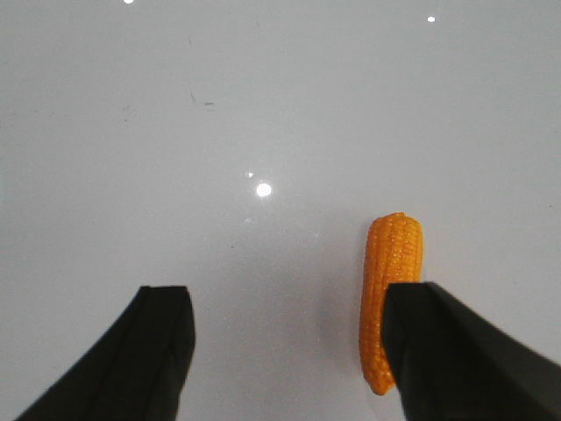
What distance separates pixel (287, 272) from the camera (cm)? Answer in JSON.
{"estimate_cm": 37.7}
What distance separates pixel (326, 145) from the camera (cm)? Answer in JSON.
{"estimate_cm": 44.1}
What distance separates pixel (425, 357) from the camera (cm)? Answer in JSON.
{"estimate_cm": 8.7}
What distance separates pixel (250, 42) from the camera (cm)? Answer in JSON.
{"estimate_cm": 52.3}
